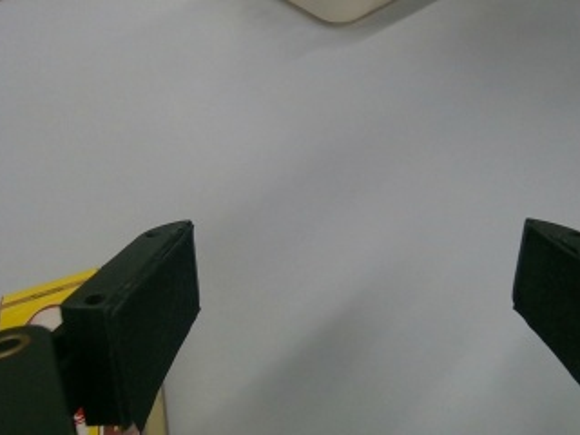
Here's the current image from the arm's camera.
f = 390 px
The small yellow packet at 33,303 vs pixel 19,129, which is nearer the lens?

The small yellow packet at 33,303

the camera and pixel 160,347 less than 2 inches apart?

Nope

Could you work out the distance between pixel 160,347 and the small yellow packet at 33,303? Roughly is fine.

Approximately 4 inches

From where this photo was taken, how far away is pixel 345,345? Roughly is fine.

Approximately 6 inches

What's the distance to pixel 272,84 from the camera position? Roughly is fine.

Approximately 10 inches

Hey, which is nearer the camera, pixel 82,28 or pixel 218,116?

Pixel 218,116

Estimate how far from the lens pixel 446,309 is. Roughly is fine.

Approximately 6 inches

